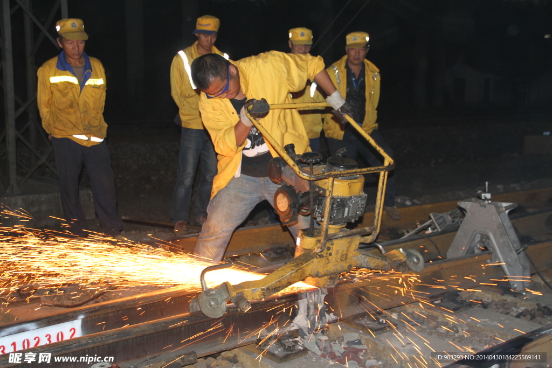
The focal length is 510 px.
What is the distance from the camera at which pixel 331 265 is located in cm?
324

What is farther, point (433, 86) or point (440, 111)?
point (433, 86)

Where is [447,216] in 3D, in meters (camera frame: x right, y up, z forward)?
(1.71, -0.32, 5.09)

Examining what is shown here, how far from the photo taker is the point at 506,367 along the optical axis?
2752 mm

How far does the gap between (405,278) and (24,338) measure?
2729 mm

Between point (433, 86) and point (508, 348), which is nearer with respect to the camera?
point (508, 348)

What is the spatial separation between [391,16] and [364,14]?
3637 mm

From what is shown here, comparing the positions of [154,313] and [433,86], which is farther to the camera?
[433,86]

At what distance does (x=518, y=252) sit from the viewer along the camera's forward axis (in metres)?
4.42

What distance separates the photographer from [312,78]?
3807 mm

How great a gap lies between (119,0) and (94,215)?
19.3 m

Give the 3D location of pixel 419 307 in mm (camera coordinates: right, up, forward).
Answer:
(1173, -1012, 4164)

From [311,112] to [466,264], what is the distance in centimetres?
255

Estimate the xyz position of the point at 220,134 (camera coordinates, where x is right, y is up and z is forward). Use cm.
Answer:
(-37, 33, 335)

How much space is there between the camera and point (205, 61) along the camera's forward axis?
10.4ft

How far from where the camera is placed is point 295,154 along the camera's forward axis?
322 cm

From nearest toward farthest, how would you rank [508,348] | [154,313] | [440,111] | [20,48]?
[508,348] < [154,313] < [20,48] < [440,111]

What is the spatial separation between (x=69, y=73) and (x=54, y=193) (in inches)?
77.0

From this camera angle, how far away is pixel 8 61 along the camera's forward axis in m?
5.87

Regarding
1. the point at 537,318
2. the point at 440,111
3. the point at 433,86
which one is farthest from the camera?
the point at 433,86

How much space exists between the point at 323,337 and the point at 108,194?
2.96m

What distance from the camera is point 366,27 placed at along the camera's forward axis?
1161 inches

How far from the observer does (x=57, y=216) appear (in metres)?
6.40
